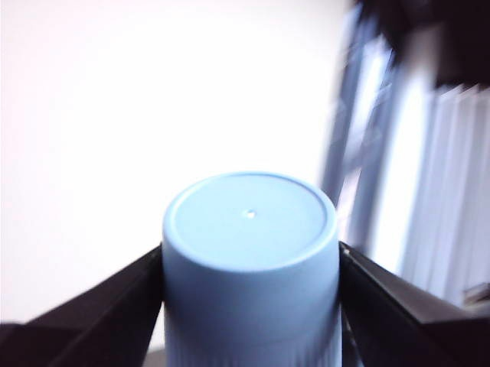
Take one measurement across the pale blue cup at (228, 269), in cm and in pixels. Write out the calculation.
Physical size ≈ 5.5 cm
Edges: (163, 269), (338, 269)
Size in pixels = 338 − 163 = 175 px
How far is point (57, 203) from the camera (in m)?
0.628
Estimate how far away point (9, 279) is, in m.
0.596
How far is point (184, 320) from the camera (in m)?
0.104
